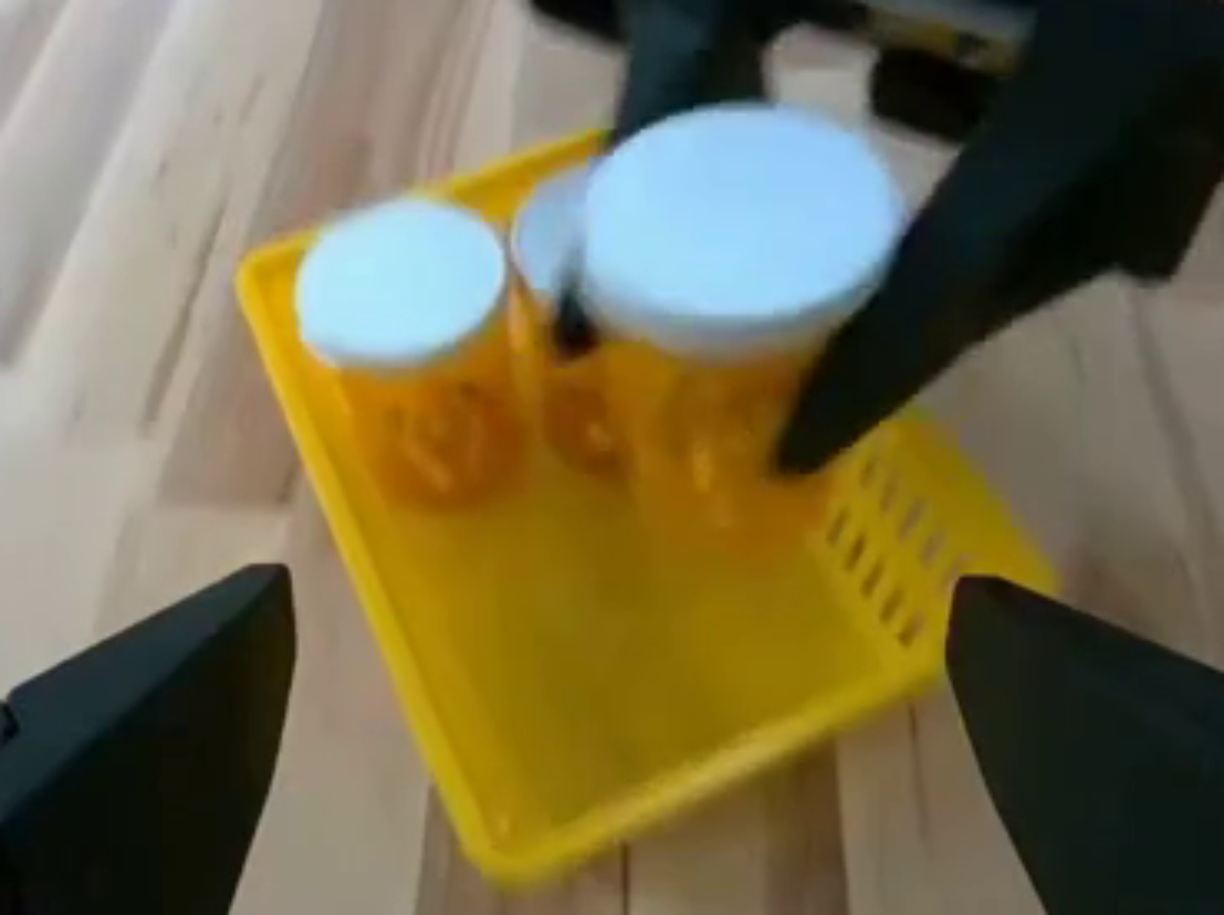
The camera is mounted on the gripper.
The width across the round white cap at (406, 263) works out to 4.4 cm.
